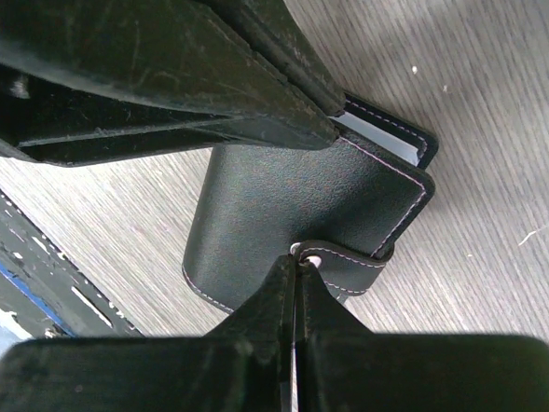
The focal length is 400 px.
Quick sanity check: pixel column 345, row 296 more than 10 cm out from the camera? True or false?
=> True.
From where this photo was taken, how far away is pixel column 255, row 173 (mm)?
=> Around 145 mm.
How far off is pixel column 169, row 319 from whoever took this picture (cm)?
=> Around 25.6 cm.
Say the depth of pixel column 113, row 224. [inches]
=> Around 8.7 in.
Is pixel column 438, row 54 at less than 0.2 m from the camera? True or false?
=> True.
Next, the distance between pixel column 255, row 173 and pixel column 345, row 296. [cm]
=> Around 5.9 cm.
